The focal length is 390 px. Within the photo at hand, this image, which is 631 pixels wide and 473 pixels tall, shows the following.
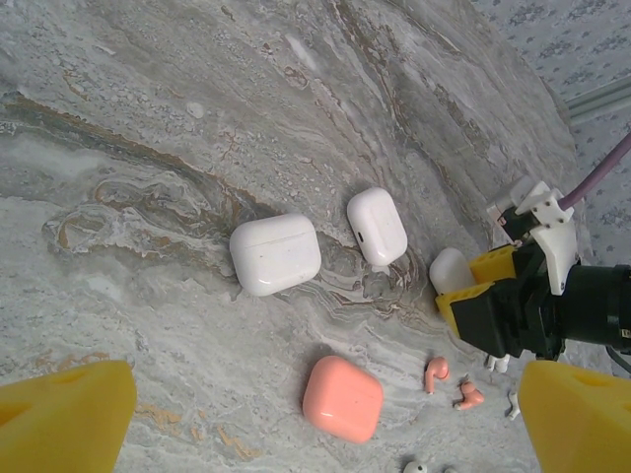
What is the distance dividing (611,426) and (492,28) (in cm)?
66.6

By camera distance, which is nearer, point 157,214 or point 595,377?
point 595,377

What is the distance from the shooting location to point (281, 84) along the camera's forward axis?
28.3cm

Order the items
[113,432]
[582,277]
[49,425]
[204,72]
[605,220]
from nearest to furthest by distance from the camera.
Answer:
[49,425]
[113,432]
[204,72]
[582,277]
[605,220]

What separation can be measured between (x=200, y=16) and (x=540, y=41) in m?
0.639

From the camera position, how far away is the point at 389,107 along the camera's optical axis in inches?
14.47

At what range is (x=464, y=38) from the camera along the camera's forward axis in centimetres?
51.3

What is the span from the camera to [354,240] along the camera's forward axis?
0.990 ft

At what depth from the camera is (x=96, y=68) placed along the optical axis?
200 millimetres

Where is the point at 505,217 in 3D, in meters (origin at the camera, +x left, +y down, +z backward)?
(-0.132, -0.014, -0.274)

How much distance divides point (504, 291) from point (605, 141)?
2.306 feet

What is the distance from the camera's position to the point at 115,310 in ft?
0.609

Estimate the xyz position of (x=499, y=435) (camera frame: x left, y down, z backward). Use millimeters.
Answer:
(-180, 199, -385)

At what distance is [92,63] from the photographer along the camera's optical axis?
20.0 centimetres

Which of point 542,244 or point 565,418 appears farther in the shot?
point 542,244

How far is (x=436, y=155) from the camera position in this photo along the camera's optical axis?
1.331ft

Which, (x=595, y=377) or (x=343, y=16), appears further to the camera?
(x=343, y=16)

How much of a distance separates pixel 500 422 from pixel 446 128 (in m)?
0.316

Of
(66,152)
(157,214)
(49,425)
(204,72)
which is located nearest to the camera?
(49,425)

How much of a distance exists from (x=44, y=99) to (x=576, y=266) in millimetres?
348

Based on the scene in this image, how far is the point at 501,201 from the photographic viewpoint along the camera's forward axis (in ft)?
0.896

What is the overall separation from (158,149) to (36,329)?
0.107 meters

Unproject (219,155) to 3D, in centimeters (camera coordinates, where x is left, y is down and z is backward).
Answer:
(6.2, -5.1, -23.8)
